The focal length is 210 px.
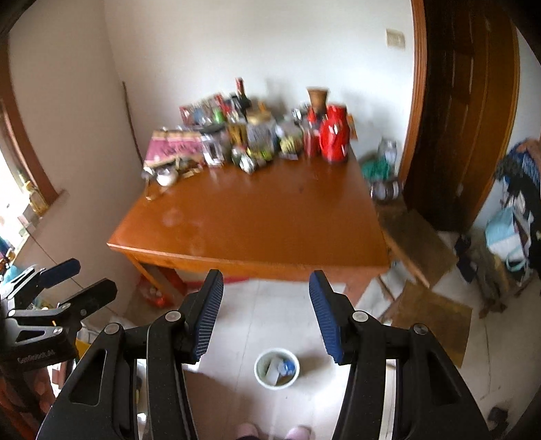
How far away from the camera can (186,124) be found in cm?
92.2

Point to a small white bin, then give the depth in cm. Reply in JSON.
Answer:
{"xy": [275, 385], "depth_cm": 67.9}

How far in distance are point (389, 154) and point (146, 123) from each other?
50.55 inches

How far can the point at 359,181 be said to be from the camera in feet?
1.927

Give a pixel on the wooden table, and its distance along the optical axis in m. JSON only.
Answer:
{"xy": [256, 219], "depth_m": 0.505}

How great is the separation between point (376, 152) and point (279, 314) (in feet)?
3.169

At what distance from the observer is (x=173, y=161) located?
0.707 metres

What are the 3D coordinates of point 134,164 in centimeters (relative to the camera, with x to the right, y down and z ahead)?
(-80.4, -33.1, 103.6)

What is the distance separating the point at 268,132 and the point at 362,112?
48.9cm

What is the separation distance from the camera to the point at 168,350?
5.7 centimetres

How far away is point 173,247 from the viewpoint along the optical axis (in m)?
0.465

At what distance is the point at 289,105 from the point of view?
0.858 metres

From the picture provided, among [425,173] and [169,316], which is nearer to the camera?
[169,316]

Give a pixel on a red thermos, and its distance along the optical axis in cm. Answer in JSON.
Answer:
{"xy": [335, 136], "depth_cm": 59.1}

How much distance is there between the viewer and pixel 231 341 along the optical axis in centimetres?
92.1

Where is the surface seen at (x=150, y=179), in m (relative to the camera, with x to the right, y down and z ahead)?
(-0.458, -0.158, 0.710)

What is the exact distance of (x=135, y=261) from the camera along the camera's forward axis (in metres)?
0.575

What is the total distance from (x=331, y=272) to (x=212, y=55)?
967 millimetres

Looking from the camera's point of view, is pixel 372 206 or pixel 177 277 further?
pixel 177 277

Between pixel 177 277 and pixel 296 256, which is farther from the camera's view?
pixel 177 277
